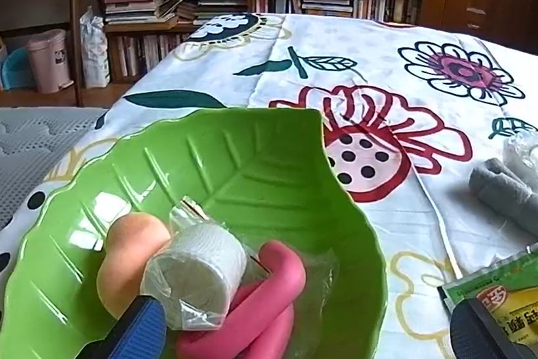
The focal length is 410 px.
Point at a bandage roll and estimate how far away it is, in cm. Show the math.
Location: (197, 273)
Opposite edges: (157, 253), (236, 290)
Apparent size = √((236 − 157)² + (290 − 253)²) = 87 px
Actual size ≈ 3.5 cm
Depth = focal length × actual size ÷ apparent size = 410 × 3.5 ÷ 87 = 16.5 cm
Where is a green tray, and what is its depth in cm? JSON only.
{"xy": [200, 164], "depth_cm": 26.1}
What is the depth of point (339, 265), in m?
0.202
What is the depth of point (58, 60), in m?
1.886
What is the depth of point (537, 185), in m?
0.265
